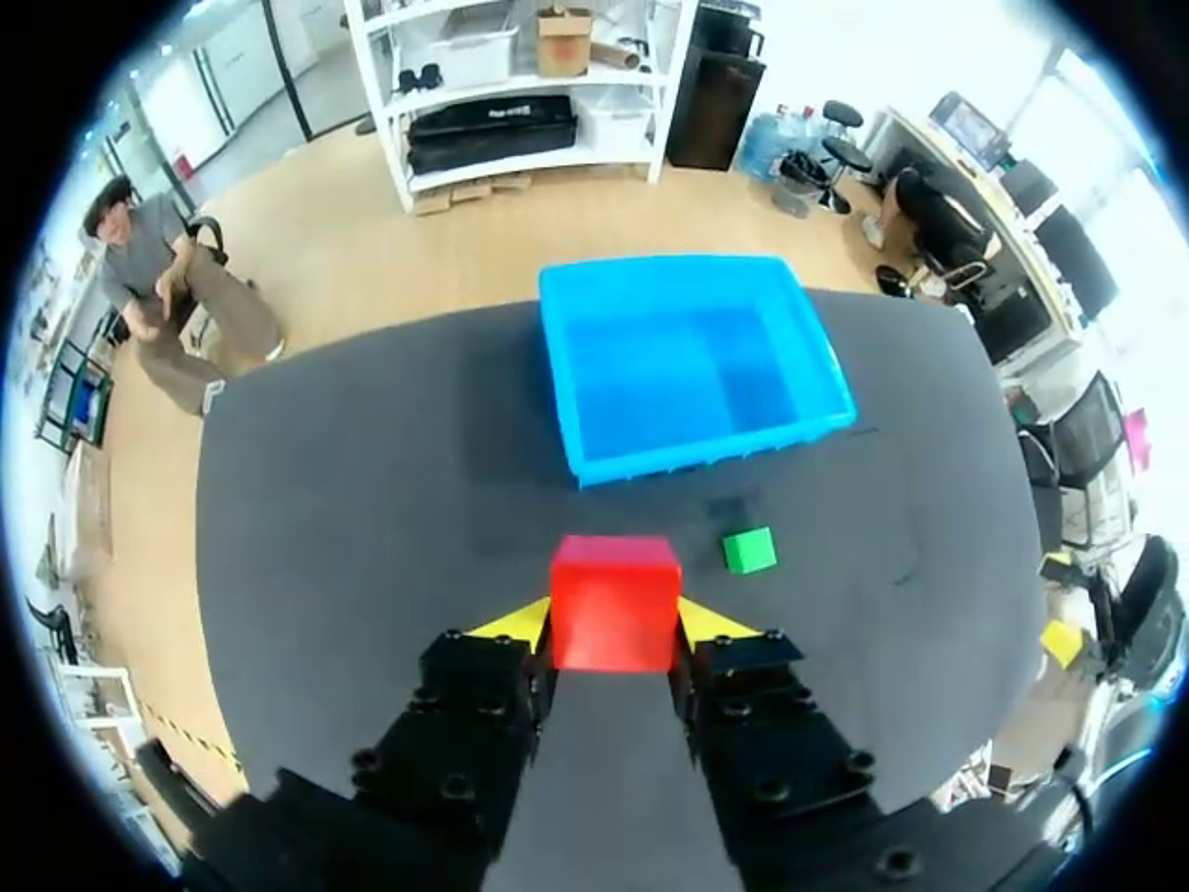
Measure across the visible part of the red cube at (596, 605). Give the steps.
True size: about 3.3 cm
Opposite edges: (550, 605), (679, 605)
Apparent size = 679 - 550 = 129 px
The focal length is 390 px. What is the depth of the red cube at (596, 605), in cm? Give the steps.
Depth = focal length * true size / apparent size = 390 * 3.3 / 129 = 10.0 cm
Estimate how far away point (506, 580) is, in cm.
27.7
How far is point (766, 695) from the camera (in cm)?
6.8
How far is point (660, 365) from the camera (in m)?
0.338
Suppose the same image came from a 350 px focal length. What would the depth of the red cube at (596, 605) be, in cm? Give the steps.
Depth = focal length * true size / apparent size = 350 * 3.3 / 129 = 9.0 cm
